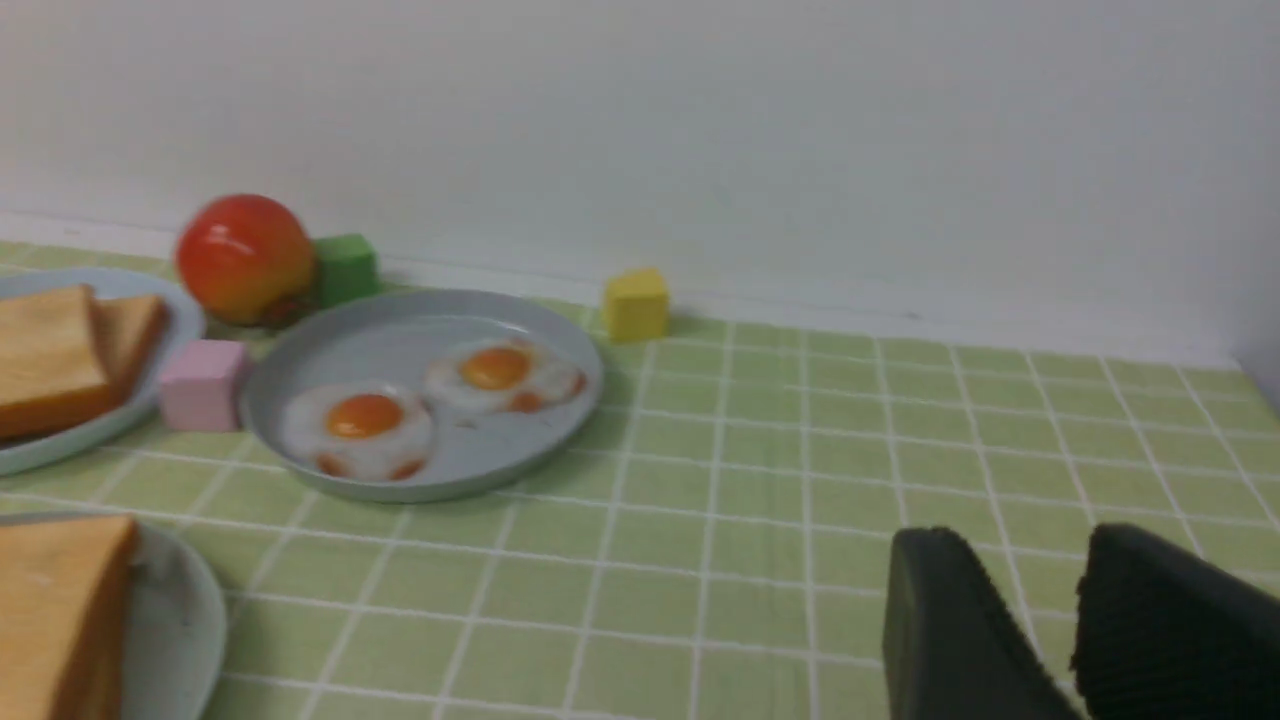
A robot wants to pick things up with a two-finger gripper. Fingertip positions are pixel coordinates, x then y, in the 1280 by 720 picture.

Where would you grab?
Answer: [[588, 323], [676, 314]]

